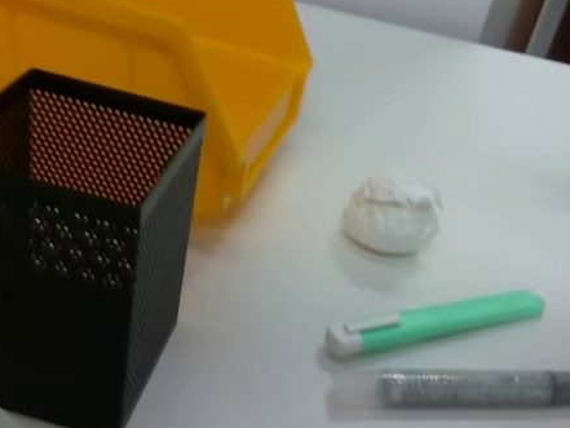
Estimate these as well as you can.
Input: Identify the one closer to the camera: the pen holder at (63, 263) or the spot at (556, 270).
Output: pen holder at (63, 263)
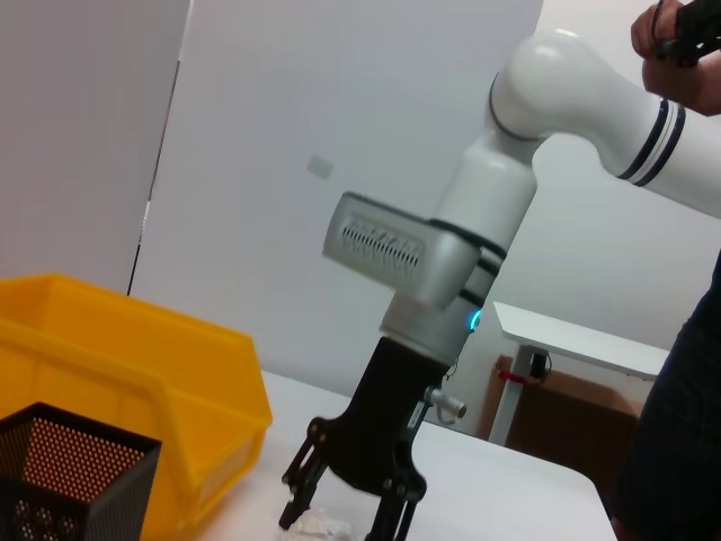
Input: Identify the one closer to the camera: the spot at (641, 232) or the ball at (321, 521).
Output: ball at (321, 521)
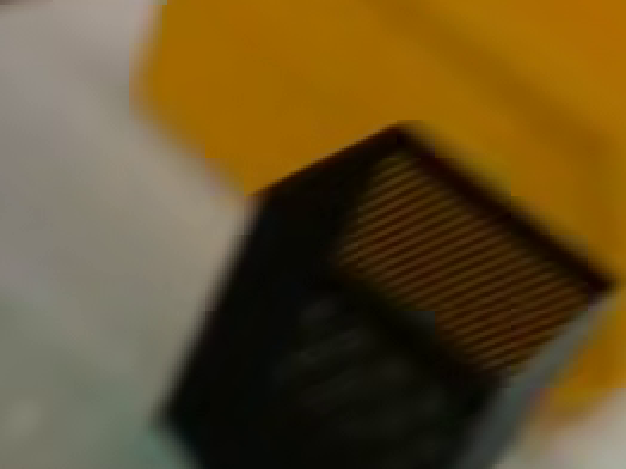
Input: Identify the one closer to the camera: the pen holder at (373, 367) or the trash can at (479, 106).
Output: pen holder
